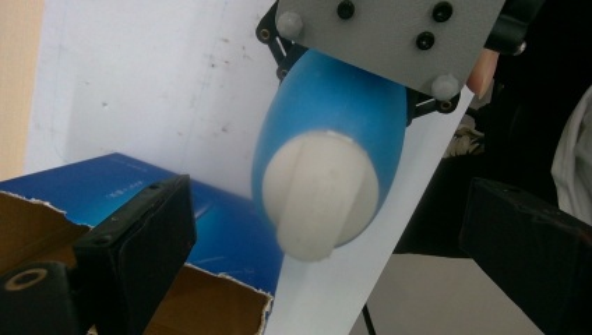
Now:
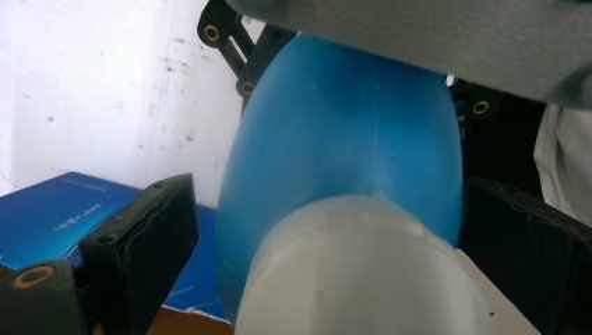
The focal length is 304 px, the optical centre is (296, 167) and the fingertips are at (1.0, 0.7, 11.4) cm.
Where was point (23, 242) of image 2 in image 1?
[79, 205]
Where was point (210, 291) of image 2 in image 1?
[238, 262]
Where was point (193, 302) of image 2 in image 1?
[224, 268]
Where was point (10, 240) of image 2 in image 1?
[66, 204]
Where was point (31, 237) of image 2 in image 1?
[86, 201]
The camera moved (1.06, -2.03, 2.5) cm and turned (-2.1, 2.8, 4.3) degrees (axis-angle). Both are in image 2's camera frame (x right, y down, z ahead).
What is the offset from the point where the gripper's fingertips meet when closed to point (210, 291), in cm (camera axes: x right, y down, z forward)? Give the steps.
Match in image 1: (238, 262)
Lens distortion: small
Corrected for the turn = (238, 262) rotated by (2.1, -2.8, -4.3) degrees = (230, 255)
Parallax in y = 255 - 291 = -36 px
Pixels from centre = 255 - 167 = 88 px
Depth = (focal length · move down - pixels from centre · move ahead) / parallax = (304 · (-2.03) - 88 · 2.5) / (-36) = (-617.12 - 220) / (-36) = -837.12 / (-36) = 23.3 cm
Right of the camera = (x - centre x) · depth / focal length = (210 - 296) · 23.3 / 304 = -6.6 cm
Down from the camera = (y - centre y) · depth / focal length = (291 - 167) · 23.3 / 304 = 9.5 cm
Offset = (right, down, depth) - fingertips = (-6.6, 9.5, 23.3) - (1.0, 0.7, 11.4) = (-7.6, 8.8, 11.9) cm
Between the fingers? no
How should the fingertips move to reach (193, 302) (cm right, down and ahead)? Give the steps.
Match in image 1: (224, 268)
Lens distortion: small
Corrected for the turn = (224, 268) rotated by (2.1, -2.8, -4.3) degrees = (216, 263)
Parallax in y = 263 - 302 = -39 px
Pixels from centre = 263 - 167 = 96 px
Depth = (focal length · move down - pixels from centre · move ahead) / parallax = (304 · (-2.03) - 96 · 2.5) / (-39) = (-617.12 - 240) / (-39) = -857.12 / (-39) = 22.0 cm
Right of the camera = (x - centre x) · depth / focal length = (193 - 296) · 22.0 / 304 = -7.5 cm
Down from the camera = (y - centre y) · depth / focal length = (302 - 167) · 22.0 / 304 = 9.8 cm
Offset = (right, down, depth) - fingertips = (-7.5, 9.8, 22.0) - (1.0, 0.7, 11.4) = (-8.5, 9.1, 10.6) cm
Between the fingers? no
